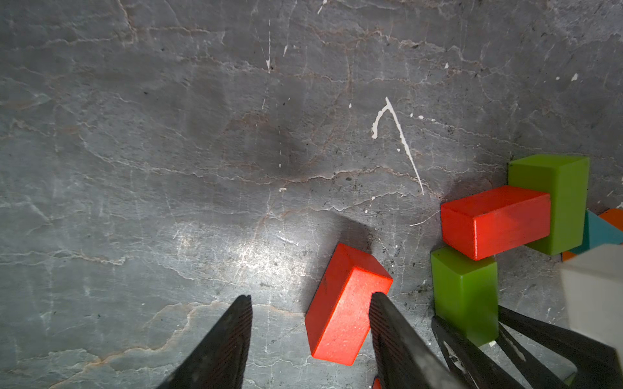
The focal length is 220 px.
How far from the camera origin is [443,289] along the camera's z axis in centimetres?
16.0

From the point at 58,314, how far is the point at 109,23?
0.155 metres

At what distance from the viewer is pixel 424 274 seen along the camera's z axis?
0.562 ft

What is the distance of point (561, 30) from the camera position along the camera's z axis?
0.508 feet

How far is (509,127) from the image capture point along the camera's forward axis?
16.1 centimetres

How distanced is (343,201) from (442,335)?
4.73 inches

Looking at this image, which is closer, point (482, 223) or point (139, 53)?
point (139, 53)

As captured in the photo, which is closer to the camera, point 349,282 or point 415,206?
point 349,282

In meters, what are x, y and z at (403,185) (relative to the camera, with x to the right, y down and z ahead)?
(0.065, -0.001, 0.154)

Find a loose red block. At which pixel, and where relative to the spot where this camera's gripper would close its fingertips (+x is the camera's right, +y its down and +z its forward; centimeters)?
(344,303), offset (2.0, 1.3, 3.2)

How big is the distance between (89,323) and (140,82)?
138 mm

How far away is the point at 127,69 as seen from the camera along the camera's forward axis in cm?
11.3

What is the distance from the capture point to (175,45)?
11.5 cm

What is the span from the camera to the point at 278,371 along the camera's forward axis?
16.3cm

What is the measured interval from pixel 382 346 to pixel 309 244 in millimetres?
81

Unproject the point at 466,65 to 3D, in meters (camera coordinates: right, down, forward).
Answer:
(0.104, -0.076, 0.146)

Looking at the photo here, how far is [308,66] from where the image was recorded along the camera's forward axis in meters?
0.128

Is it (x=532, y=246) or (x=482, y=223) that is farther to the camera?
(x=532, y=246)
